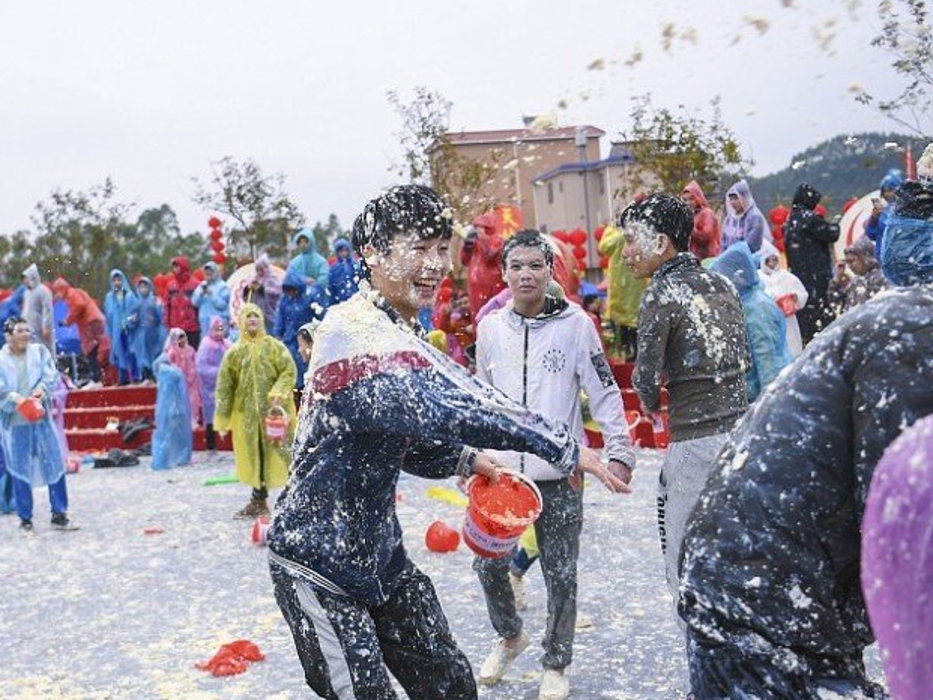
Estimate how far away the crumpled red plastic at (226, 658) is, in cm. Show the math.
Edge pixels: (208, 674), (255, 643)
Actual span: about 29.1 cm
Span in the image = sqrt((255 - 208)^2 + (674 - 643)^2) = 56 px
Focal length: about 1170 px
Depth = focal length * actual span / span in the image = 1170 * 29.1 / 56 = 608.0 cm
